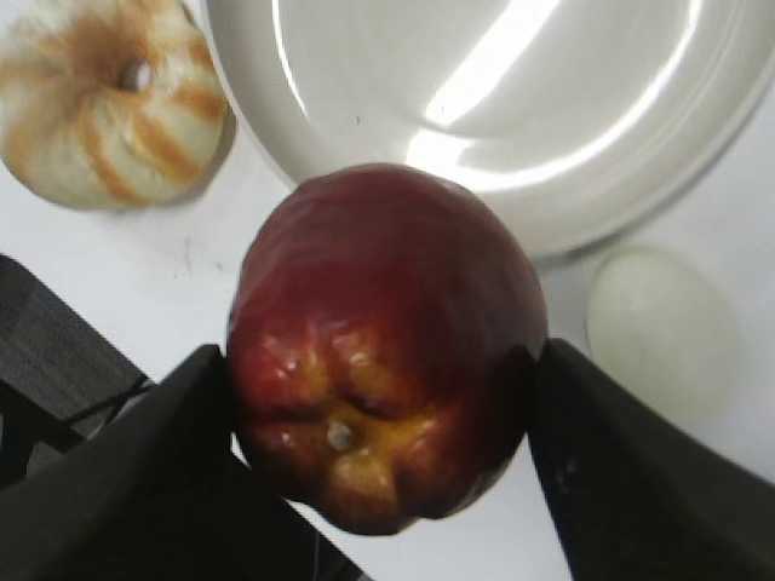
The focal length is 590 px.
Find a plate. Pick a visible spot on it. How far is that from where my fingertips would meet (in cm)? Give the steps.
Where the fingertips would meet: at (384, 393), depth ~ 12.1 cm
Plate: at (577, 114), depth ~ 19.5 cm
Forward = object depth - fingertip depth = 19.5 - 12.1 = 7.4 cm
Right of the fingertips ~ 6.2 cm
Down from the fingertips ~ -7.6 cm
Total distance = sqrt(forward**2 + right**2 + down**2) = sqrt(7.4**2 + 6.2**2 + (-7.6)**2) = 12.3 cm
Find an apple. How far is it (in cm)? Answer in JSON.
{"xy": [389, 321], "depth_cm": 9.4}
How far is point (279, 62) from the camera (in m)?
0.228
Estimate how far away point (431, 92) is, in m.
0.213
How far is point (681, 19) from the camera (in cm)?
18.4
